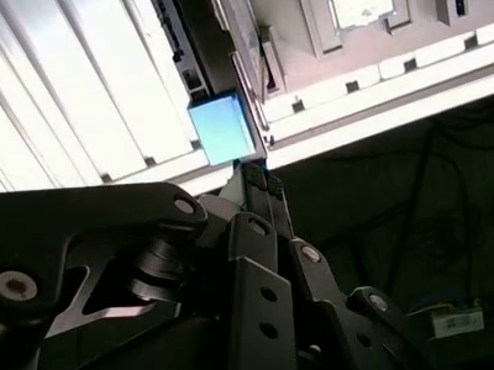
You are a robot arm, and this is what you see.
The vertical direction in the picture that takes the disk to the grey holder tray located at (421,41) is up.
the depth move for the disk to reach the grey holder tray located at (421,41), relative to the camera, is farther
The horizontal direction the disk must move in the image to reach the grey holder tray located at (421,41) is right.
